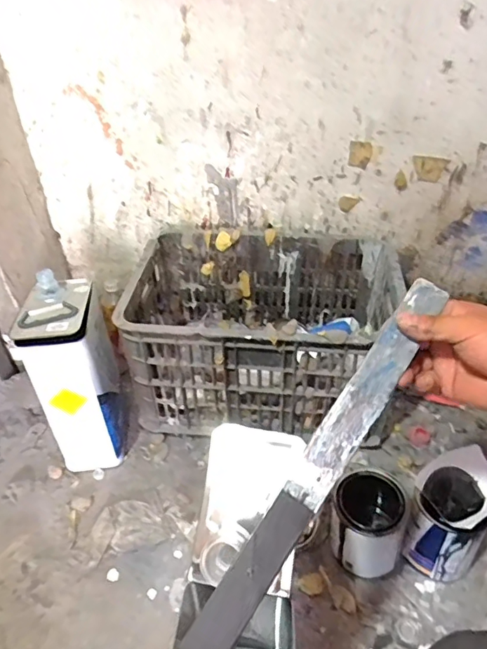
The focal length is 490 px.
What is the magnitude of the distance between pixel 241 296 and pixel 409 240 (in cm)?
39.3

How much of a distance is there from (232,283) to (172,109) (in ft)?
1.225

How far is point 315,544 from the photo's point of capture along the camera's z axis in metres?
0.794

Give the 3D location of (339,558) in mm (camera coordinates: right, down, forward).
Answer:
(147, 360, 758)

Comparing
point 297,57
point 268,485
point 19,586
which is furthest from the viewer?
point 297,57

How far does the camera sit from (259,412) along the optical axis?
90.6cm

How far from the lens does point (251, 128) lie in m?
0.950

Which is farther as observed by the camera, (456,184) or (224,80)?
(456,184)

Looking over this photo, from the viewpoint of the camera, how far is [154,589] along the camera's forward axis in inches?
29.23

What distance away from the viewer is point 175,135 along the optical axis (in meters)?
0.973

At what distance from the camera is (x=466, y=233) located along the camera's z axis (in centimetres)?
106.7

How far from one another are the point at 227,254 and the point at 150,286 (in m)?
0.187

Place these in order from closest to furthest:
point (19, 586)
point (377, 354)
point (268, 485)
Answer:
point (377, 354), point (268, 485), point (19, 586)

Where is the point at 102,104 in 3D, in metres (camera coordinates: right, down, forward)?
(-0.271, -0.421, 0.950)

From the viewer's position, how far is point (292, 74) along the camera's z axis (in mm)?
879

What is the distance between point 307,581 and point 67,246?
2.893 feet

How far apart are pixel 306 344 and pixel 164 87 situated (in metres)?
0.552

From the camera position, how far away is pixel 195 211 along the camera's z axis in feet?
3.549

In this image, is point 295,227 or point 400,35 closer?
point 400,35

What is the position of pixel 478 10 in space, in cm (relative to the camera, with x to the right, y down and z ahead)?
(37.7, -50.4, 78.3)

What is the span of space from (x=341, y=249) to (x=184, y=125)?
1.304 feet

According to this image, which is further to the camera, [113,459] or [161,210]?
[161,210]

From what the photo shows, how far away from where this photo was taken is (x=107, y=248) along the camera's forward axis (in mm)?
1171
